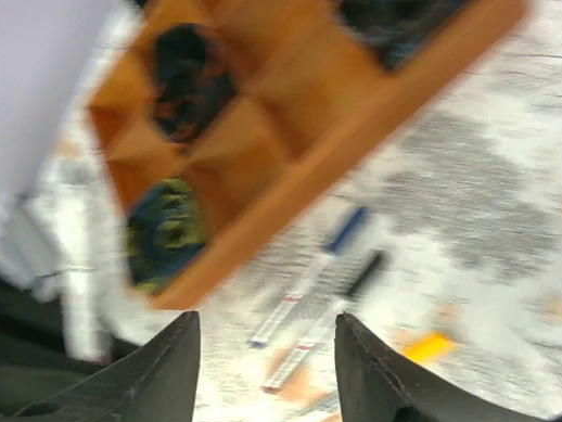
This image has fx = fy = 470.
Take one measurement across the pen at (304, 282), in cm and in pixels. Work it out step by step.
Real span ≈ 14.4 cm
Edge pixels: (254, 346), (365, 207)
Apparent span = √((365 − 254)² + (346 − 207)²) = 178 px
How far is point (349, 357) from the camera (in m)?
0.117
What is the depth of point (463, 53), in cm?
29.1
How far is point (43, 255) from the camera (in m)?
0.614
